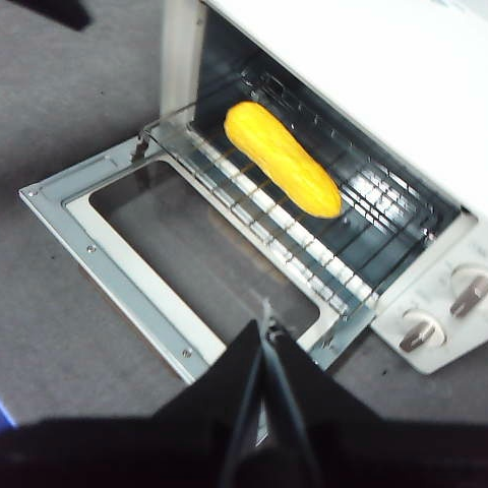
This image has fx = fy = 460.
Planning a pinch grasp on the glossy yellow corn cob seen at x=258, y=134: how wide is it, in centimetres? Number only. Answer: 3.9
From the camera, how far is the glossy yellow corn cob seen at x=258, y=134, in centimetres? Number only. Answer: 39.0
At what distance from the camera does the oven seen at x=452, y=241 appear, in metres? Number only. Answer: 0.304
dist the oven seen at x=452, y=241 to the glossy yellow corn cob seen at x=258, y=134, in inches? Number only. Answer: 7.1
